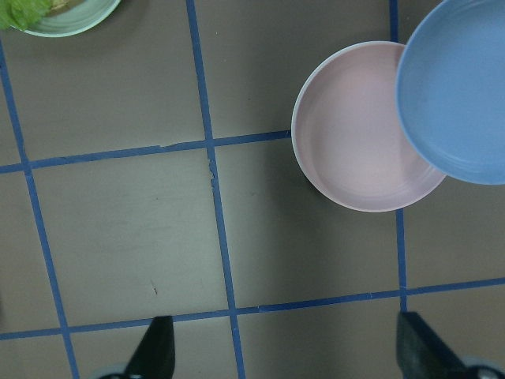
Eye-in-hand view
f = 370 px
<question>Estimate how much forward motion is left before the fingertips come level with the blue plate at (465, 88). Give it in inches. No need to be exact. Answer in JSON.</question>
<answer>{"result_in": 11}</answer>
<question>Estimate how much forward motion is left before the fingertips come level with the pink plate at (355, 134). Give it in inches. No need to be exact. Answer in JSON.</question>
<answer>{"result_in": 13}</answer>
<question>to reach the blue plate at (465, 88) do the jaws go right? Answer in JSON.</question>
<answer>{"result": true}</answer>
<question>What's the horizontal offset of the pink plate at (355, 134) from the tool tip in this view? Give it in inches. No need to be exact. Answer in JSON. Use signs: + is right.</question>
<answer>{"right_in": 4}</answer>
